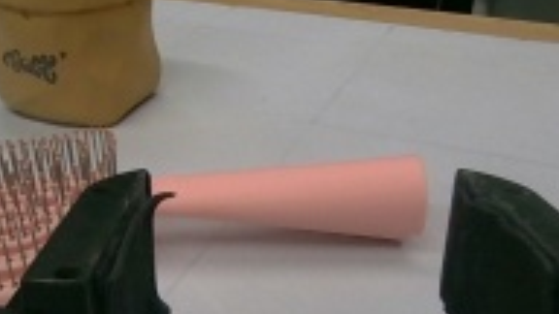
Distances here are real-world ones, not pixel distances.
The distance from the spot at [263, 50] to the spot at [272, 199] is 193 mm.
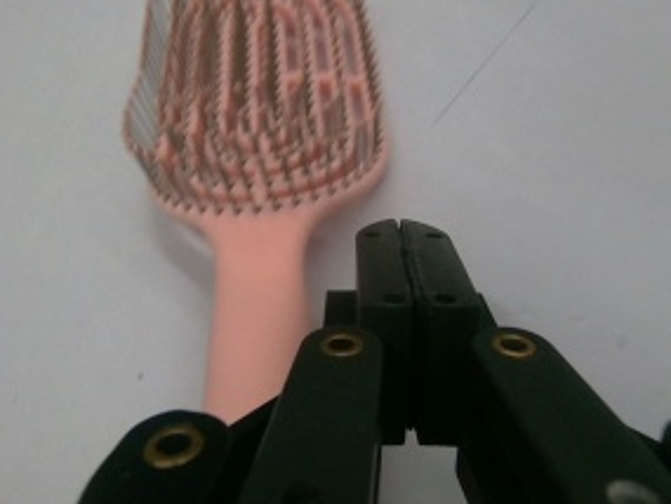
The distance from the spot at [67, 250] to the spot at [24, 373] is 36 mm.
